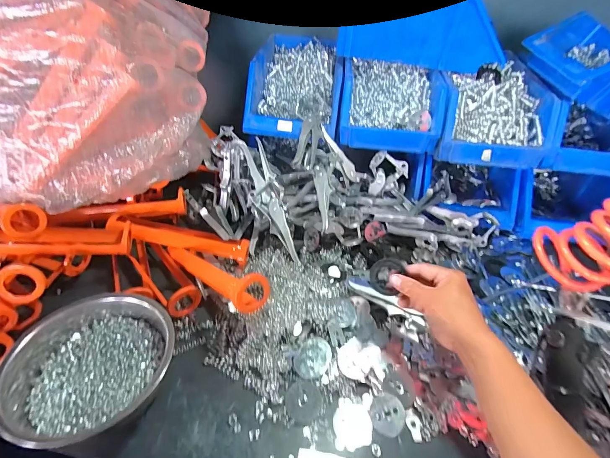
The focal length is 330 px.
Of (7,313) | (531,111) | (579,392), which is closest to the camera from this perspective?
(579,392)

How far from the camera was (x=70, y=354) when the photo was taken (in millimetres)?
438

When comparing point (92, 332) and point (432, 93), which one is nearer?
point (92, 332)

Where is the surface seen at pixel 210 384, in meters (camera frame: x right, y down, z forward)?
(-0.128, 0.211, 0.449)

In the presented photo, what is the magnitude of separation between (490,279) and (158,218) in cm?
65.9

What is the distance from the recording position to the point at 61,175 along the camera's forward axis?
1.645 feet

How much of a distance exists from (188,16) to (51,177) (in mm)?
377

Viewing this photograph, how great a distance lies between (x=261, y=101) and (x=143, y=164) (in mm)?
334

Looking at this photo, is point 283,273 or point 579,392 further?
point 283,273

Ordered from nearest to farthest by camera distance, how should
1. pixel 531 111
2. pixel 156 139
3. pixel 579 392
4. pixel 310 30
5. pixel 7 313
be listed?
1. pixel 579 392
2. pixel 7 313
3. pixel 156 139
4. pixel 531 111
5. pixel 310 30

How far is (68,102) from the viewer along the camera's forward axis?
1.569 feet

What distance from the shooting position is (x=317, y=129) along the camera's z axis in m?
0.674

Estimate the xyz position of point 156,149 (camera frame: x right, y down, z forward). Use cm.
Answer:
(-25.9, -13.8, 57.6)

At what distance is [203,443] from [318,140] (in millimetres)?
533

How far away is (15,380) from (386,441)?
0.458 m

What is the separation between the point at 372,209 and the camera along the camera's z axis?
647mm

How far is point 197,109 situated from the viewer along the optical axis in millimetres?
614

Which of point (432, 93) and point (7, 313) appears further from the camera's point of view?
point (432, 93)

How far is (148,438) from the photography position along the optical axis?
0.397 meters

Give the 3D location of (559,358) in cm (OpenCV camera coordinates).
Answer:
(30.3, 15.5, 39.4)

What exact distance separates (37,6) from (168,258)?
0.401 metres

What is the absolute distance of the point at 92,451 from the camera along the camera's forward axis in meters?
0.366

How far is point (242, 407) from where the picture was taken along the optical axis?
428 millimetres
